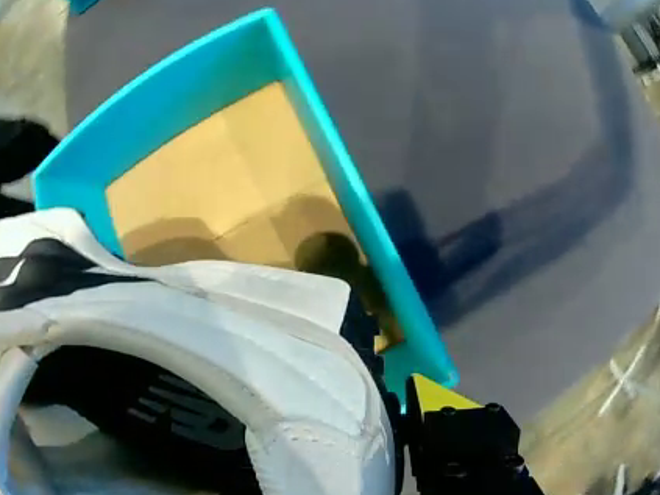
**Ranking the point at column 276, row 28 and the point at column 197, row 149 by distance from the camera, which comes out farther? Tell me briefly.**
The point at column 197, row 149 is more distant.

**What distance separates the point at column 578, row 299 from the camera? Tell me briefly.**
I'd estimate 385 millimeters.

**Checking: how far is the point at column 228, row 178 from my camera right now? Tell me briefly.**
Maybe 374 millimeters.

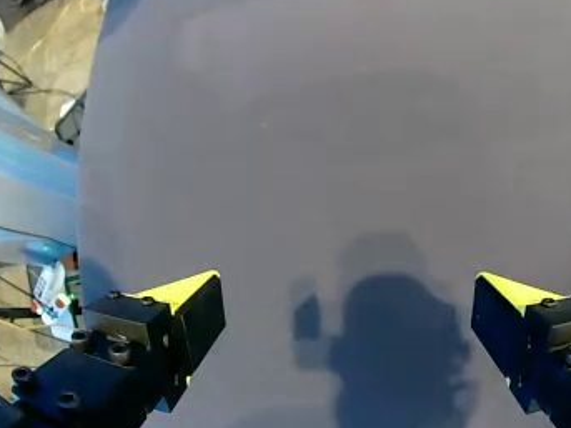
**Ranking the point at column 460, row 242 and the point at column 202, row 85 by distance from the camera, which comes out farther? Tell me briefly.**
The point at column 202, row 85 is more distant.

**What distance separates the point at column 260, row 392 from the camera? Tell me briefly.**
I'd estimate 280 millimeters.

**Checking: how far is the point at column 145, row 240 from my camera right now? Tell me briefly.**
Maybe 330 millimeters.

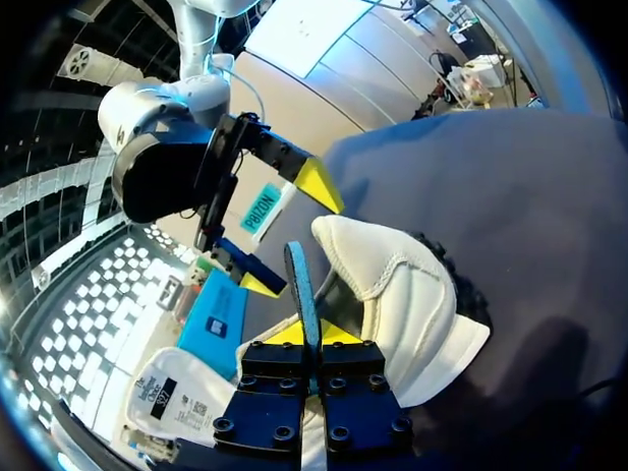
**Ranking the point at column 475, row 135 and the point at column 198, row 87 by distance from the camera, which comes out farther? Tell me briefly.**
The point at column 198, row 87 is more distant.

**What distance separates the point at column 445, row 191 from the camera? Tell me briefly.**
I'd estimate 203 millimeters.

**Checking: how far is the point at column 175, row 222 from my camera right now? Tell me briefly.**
Maybe 2249 millimeters.

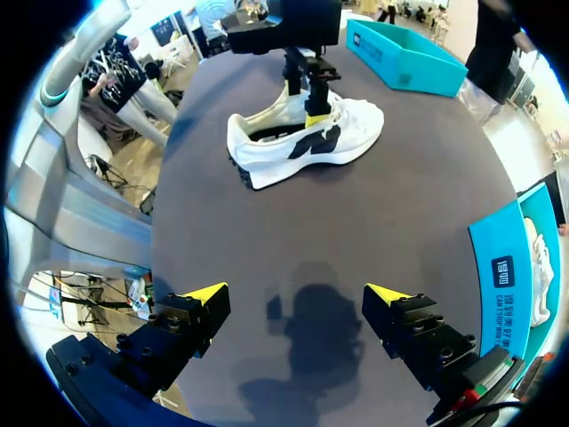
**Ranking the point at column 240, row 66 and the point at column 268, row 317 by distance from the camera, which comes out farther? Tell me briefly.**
The point at column 240, row 66 is more distant.

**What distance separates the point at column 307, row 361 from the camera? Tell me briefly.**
I'd estimate 225 millimeters.

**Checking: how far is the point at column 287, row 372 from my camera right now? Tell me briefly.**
Maybe 220 millimeters.

